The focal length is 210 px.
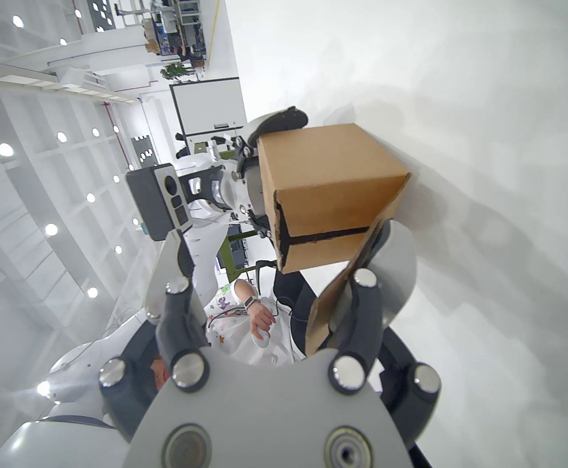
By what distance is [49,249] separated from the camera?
358.0 cm

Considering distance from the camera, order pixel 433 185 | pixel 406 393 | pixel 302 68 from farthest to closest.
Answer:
pixel 302 68
pixel 433 185
pixel 406 393

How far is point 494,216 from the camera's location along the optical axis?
0.307ft

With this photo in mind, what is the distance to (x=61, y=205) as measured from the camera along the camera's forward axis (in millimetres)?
3884

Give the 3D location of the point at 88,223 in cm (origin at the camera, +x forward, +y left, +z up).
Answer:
(446.2, 415.3, -5.7)

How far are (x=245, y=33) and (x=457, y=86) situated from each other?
0.402 meters

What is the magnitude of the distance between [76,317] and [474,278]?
5.629 metres

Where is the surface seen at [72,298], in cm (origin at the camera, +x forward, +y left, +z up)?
(377.5, 390.6, -149.6)

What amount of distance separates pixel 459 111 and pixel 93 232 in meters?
6.120

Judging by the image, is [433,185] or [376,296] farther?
[433,185]

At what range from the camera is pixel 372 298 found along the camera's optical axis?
0.239ft

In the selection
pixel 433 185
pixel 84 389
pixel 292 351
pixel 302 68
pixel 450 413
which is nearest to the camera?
pixel 433 185

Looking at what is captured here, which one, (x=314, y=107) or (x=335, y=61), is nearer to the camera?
(x=335, y=61)

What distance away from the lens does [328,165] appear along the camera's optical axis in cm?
13.0

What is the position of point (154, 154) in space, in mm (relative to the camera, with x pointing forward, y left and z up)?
(5993, 3548, 1924)

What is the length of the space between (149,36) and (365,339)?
5.986 metres

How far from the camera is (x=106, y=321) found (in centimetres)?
433.9

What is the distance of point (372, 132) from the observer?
157 mm

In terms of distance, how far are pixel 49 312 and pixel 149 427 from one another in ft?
17.238

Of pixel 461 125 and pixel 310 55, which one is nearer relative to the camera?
pixel 461 125

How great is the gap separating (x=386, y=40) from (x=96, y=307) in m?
5.972

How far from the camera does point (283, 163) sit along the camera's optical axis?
0.443 feet

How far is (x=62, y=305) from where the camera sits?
3.541m
